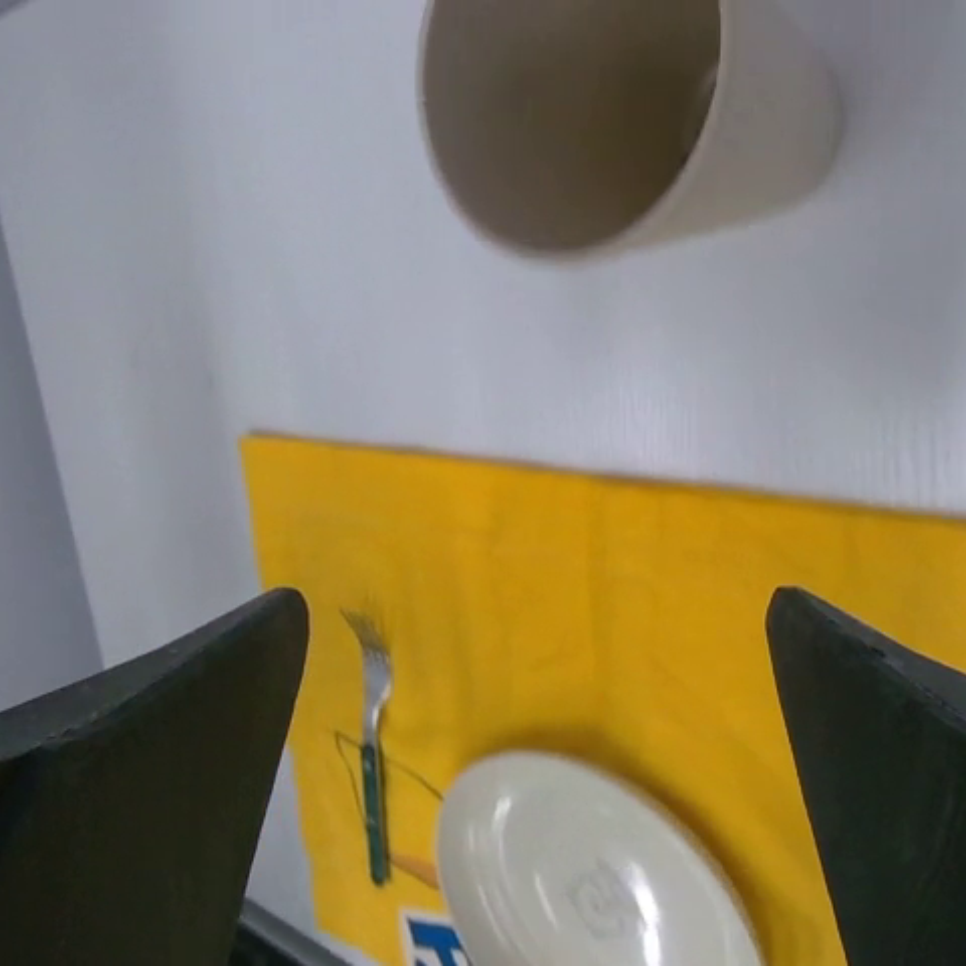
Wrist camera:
To slide the cup located at x=592, y=125 horizontally in the image until it touches the green-handled utensil located at x=369, y=638, which way does the cup located at x=592, y=125 move, left or right? Answer: left
If the wrist rolled 180 degrees so the camera is upside down, would the green-handled utensil located at x=369, y=638 show up to the left or right of the cup located at x=592, y=125? Answer: right
